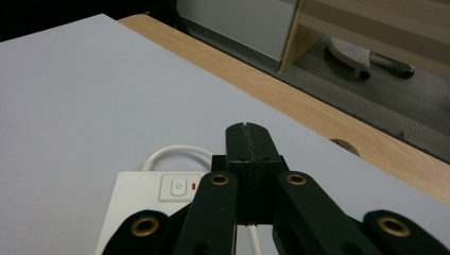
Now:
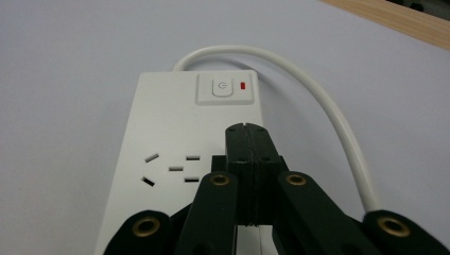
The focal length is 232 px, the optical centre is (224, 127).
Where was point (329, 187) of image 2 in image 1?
out of view
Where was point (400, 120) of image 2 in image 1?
hidden
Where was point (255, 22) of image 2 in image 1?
[212, 119]
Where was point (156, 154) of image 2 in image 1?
hidden
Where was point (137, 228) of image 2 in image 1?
on the gripper
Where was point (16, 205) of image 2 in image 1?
out of view
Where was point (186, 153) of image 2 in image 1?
hidden
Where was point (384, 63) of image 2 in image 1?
[303, 159]
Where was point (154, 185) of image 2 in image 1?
out of view
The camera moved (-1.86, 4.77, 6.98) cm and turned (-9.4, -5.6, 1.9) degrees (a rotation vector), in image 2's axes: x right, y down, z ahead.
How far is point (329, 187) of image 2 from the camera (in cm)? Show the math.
In image 1: out of view, so can't triangulate
Estimated depth ≈ 14.5 cm
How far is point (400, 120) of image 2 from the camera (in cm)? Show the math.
In image 1: hidden, so can't triangulate
Estimated depth ≈ 17.1 cm
